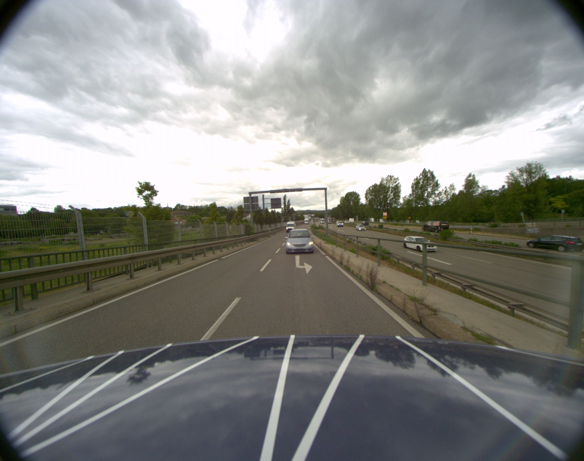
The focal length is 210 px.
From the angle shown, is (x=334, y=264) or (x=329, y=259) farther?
(x=329, y=259)

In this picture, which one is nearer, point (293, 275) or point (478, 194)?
point (293, 275)

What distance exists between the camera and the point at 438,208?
2735 inches

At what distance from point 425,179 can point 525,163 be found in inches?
1116

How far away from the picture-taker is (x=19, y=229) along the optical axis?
459cm

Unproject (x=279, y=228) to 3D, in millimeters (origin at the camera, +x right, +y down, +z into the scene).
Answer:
(-3544, -1127, 54414)

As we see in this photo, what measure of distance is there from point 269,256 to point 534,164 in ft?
193

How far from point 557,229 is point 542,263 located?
19.1 m

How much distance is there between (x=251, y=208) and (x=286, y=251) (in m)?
16.7

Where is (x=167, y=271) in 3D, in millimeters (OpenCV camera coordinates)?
(-5086, 1573, 8274)

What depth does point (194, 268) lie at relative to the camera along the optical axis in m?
9.25

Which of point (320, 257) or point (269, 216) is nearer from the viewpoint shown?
point (320, 257)

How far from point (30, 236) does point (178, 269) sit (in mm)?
4280

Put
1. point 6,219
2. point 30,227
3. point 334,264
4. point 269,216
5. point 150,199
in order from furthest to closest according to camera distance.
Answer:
point 269,216
point 150,199
point 334,264
point 30,227
point 6,219

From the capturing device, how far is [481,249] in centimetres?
2142

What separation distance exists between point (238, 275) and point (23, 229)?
5451mm

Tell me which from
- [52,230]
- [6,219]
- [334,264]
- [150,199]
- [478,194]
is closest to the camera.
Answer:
[6,219]

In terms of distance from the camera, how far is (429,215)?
73.2 metres

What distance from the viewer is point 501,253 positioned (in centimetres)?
1906

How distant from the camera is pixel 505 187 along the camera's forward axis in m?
47.6

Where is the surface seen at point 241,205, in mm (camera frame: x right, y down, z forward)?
(-6651, -3552, 26435)

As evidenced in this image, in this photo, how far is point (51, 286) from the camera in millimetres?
4314

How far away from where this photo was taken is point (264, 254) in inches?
548
